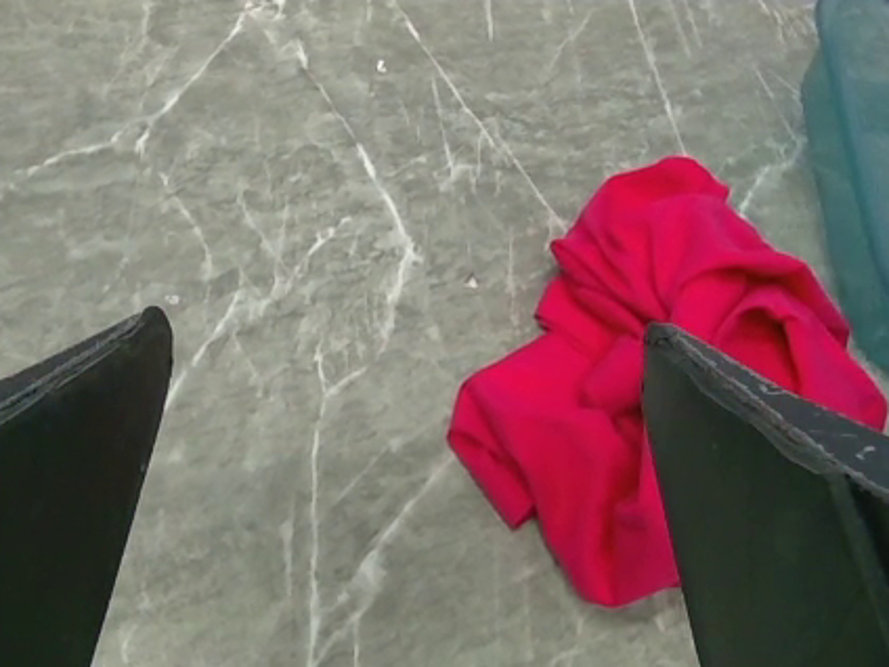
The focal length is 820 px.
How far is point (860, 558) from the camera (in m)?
0.072
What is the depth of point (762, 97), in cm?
72.1
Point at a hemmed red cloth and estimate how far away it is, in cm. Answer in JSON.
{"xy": [548, 435], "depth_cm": 40.9}
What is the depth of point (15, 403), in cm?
10.0
